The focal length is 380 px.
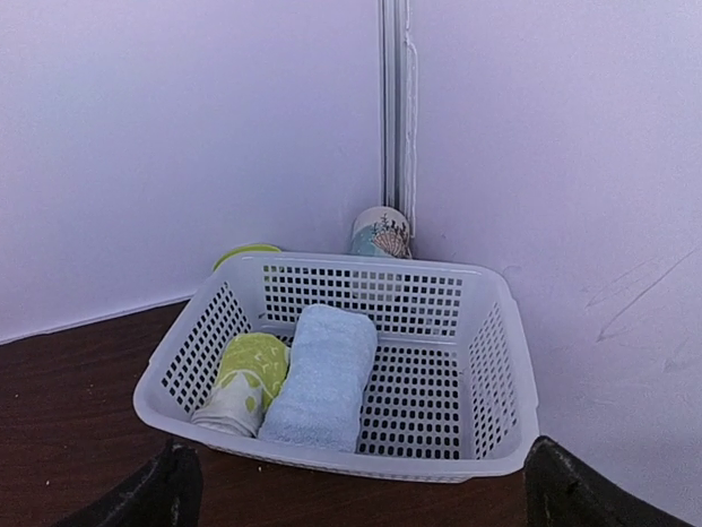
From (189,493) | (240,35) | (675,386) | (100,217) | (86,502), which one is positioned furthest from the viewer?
(100,217)

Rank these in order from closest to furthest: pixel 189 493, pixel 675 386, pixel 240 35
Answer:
pixel 189 493
pixel 675 386
pixel 240 35

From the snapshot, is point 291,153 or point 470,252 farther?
point 291,153

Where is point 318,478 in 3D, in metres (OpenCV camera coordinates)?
(-0.032, 0.211, 0.335)

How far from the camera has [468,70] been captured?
0.398m

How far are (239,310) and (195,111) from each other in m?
0.278

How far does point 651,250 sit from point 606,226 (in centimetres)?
4.9

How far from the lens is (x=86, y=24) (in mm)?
350

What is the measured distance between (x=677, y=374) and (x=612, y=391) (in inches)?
3.12

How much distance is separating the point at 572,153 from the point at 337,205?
15.66 inches

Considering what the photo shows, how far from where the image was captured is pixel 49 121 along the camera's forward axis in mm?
392

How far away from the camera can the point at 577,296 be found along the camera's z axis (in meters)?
0.317

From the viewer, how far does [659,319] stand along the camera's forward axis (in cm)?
22.7

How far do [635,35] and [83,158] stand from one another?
634mm

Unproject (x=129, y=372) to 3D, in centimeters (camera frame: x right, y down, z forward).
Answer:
(-30.0, 14.7, 44.5)

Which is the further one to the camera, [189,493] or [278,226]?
[278,226]

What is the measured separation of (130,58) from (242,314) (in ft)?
1.240

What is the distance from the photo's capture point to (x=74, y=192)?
453 millimetres

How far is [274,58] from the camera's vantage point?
1.545ft

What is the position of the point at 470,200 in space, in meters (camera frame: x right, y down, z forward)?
(0.152, -0.079, 0.466)

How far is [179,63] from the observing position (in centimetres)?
42.9

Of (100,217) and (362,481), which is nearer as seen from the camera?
(362,481)

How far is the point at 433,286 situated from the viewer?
1.482 feet
